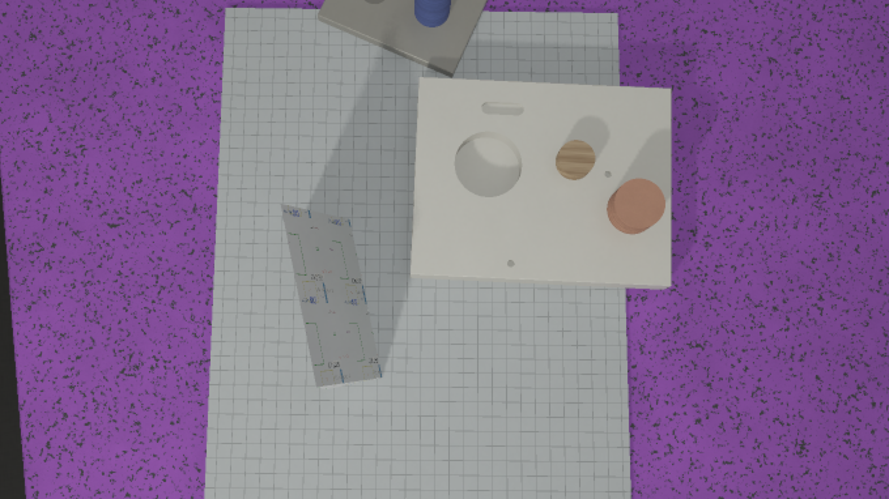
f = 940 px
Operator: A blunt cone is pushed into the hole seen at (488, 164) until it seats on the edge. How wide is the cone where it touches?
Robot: 45 millimeters
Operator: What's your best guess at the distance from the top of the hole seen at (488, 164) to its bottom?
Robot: 15 millimeters
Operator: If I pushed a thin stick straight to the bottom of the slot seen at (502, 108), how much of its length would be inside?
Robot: 4 millimeters
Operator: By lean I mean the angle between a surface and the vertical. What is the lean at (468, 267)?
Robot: 90 deg
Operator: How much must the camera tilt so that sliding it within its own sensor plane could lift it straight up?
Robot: 80 deg
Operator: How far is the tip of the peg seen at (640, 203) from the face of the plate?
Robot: 23 millimeters
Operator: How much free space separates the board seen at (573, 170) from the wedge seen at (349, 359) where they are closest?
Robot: 32 millimeters
